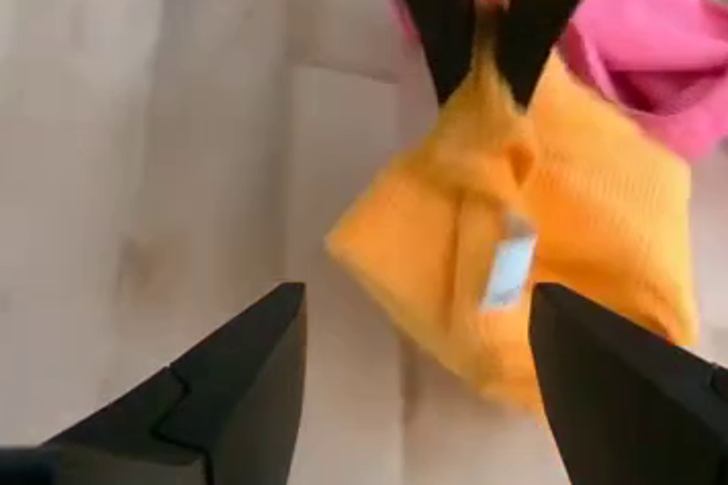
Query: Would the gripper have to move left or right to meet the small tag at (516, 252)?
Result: The side of the gripper that the small tag at (516, 252) is on is the right.
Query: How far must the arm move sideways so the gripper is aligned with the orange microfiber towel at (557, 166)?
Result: With respect to the gripper tips, the lateral displacement of the orange microfiber towel at (557, 166) is 4.3 centimeters right.
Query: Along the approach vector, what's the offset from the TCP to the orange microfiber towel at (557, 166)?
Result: Projected onto the approach axis, the distance from the fingertips to the orange microfiber towel at (557, 166) comes to 8.4 centimeters.
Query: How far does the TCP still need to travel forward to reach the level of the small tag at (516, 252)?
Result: Along the tool axis, the small tag at (516, 252) sits beyond the tool tip by 5.7 centimeters.
